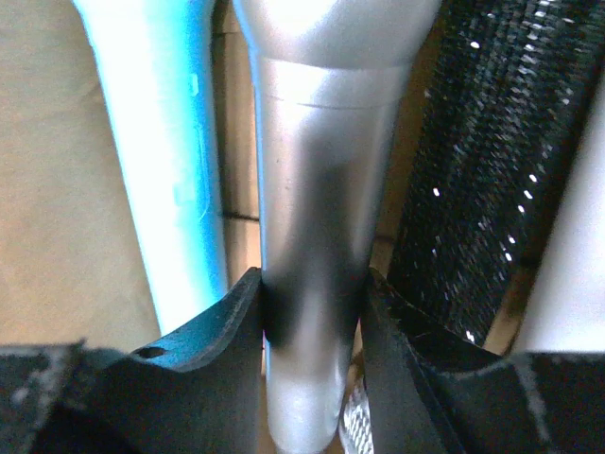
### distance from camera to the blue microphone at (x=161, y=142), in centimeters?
14.0 centimeters.

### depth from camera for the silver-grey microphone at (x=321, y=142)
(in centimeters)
9.0 centimeters.

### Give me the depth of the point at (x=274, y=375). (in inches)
5.6 inches.

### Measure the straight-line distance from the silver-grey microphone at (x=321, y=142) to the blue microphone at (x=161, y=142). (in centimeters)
7.3 centimeters.

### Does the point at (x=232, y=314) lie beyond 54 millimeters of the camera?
Yes.

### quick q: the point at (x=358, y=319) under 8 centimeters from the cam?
No.

